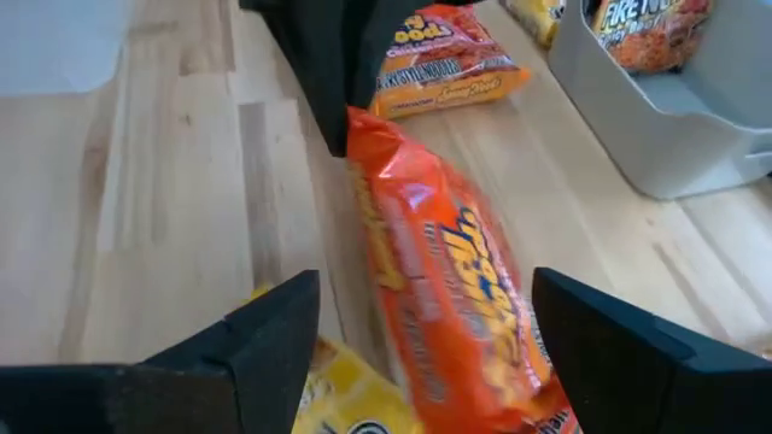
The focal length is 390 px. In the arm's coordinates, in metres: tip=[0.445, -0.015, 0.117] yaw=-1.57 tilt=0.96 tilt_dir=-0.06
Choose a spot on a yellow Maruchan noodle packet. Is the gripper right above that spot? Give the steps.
Yellow Maruchan noodle packet: pixel (352, 403)
Going straight down, the gripper lands at: (393, 380)
Error right in the image ~ -0.021 m
Error up in the image ~ -0.016 m
Image right, in the arm's axes = (cos(yaw), sin(yaw)) = (cos(-1.57), sin(-1.57)) = (0.001, -1.000)
Image up, in the arm's axes = (-sin(yaw), cos(yaw)) = (1.000, 0.001)
Move = error right * image right + error up * image up = -0.021 * (0.001, -1.000) + (-0.016) * (1.000, 0.001) = (-0.016, 0.021) m
Goal = tip + move = (0.445, -0.015) + (-0.016, 0.021) = (0.429, 0.006) m
Length of the move = sqrt((-0.016)**2 + 0.021**2) = 0.026 m
Lined up (within 0.02 m)? 0.026 >= 0.02, so no
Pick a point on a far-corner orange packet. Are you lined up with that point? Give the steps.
Far-corner orange packet: pixel (449, 68)
Going straight down, the gripper lands at: (393, 380)
Error right in the image ~ 0.038 m
Error up in the image ~ 0.214 m
Image right, in the arm's axes = (cos(yaw), sin(yaw)) = (cos(-1.57), sin(-1.57)) = (0.001, -1.000)
Image up, in the arm's axes = (-sin(yaw), cos(yaw)) = (1.000, 0.001)
Move = error right * image right + error up * image up = 0.038 * (0.001, -1.000) + 0.214 * (1.000, 0.001) = (0.214, -0.038) m
Goal = tip + move = (0.445, -0.015) + (0.214, -0.038) = (0.659, -0.053) m
Length of the move = sqrt(0.214**2 + (-0.038)**2) = 0.217 m
Lined up (within 0.02 m)? 0.217 >= 0.02, so no
